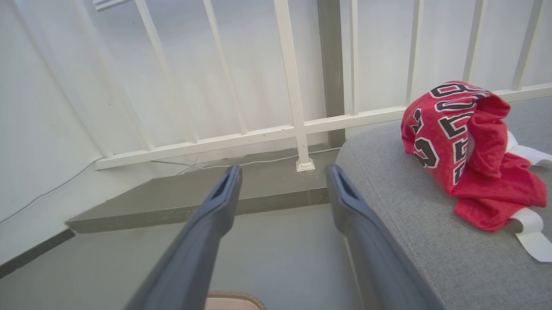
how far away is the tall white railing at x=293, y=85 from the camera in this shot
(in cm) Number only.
68.9
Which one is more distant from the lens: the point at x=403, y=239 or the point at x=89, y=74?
point at x=89, y=74
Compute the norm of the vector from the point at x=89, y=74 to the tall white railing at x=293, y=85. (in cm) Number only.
77.9
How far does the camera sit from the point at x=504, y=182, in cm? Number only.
21.5
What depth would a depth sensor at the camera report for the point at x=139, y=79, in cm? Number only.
89.4
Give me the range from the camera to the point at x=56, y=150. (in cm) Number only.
77.0
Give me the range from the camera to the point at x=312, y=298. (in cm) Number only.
50.2
